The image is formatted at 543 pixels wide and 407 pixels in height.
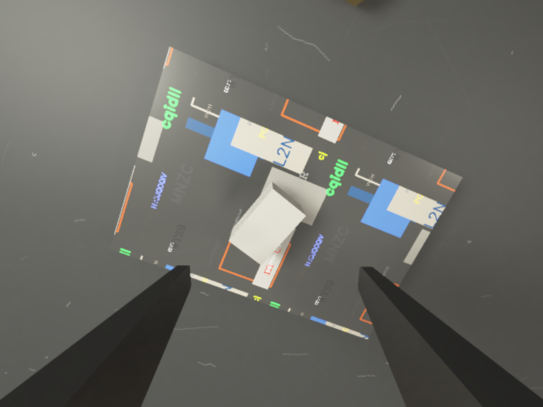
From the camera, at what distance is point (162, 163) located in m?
0.179

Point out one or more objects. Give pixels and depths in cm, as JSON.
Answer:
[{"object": "block", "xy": [266, 223], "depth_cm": 16.5}, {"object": "book", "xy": [293, 147], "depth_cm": 17.8}]

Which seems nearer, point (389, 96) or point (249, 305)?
point (389, 96)

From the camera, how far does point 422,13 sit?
7.05 inches

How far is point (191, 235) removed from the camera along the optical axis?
0.628 feet

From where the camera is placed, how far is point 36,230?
0.693 feet

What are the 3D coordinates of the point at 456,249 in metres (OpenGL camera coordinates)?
(0.145, -0.036, -0.222)

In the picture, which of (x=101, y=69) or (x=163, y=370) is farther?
(x=163, y=370)

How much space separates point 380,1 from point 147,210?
200mm

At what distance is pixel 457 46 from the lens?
18.4 centimetres

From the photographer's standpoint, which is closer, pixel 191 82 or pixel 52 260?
pixel 191 82

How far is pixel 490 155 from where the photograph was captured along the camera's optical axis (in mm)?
203

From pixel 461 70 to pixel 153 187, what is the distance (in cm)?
21.7

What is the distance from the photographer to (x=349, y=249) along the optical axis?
19.6cm

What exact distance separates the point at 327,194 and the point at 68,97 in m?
0.184

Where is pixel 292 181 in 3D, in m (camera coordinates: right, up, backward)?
(0.013, 0.015, -0.183)

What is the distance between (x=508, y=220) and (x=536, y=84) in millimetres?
96

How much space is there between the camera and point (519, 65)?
0.188m
